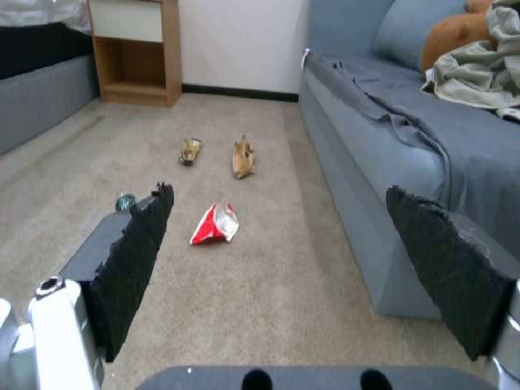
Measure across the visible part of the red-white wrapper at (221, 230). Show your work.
Actual span ≈ 9.7 cm
Opposite edges: (202, 218), (232, 237)
Apparent span = √((232 - 202)² + (237 - 218)²) = 36 px
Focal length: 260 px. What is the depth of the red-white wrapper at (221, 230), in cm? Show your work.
Distance = focal length × actual span / apparent span = 260 × 9.7 / 36 = 70.1 cm
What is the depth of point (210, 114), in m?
1.52
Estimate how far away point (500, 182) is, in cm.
40.8
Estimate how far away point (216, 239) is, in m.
0.73
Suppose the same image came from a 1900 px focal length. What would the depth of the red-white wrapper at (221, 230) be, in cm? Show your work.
Distance = focal length × actual span / apparent span = 1900 × 9.7 / 36 = 511.9 cm
